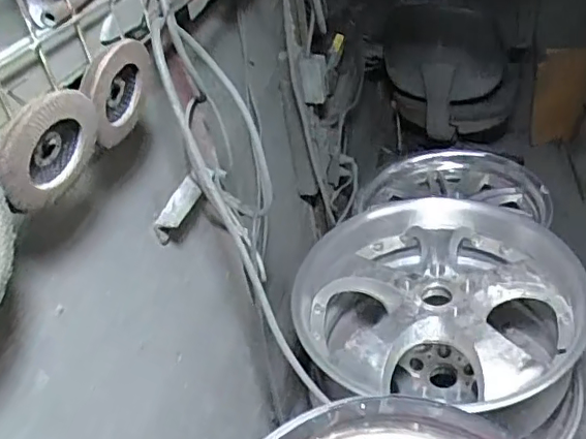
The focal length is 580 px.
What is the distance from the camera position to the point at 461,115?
182.2cm

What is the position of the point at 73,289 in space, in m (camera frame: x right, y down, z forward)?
(-0.213, 0.068, 0.596)

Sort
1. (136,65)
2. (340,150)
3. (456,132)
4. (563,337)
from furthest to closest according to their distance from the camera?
1. (456,132)
2. (340,150)
3. (563,337)
4. (136,65)

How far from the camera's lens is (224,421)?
888 millimetres

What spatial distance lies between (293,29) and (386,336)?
63.2cm

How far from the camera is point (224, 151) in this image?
809 millimetres

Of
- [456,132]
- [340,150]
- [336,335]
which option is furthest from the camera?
[456,132]

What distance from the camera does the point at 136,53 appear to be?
0.533 meters

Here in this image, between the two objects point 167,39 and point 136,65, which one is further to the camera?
point 167,39

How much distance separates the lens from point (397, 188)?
151.8 cm

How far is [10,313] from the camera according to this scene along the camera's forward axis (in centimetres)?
52.5

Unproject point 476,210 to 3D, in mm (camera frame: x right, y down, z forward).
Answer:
(360, -18, 1113)

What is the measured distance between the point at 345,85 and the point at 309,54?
0.942 feet

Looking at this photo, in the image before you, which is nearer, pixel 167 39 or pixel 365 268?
pixel 167 39

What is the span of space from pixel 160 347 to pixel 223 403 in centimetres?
19.1

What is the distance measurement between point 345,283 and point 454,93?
941 millimetres

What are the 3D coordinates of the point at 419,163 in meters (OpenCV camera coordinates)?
(0.338, -0.149, 1.532)

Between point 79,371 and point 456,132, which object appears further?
point 456,132

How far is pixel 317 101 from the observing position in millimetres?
1250

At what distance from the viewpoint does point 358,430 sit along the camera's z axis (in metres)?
0.508

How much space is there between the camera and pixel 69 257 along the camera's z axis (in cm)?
58.3

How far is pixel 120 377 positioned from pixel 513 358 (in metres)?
0.553

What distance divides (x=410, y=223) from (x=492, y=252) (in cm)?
17.0
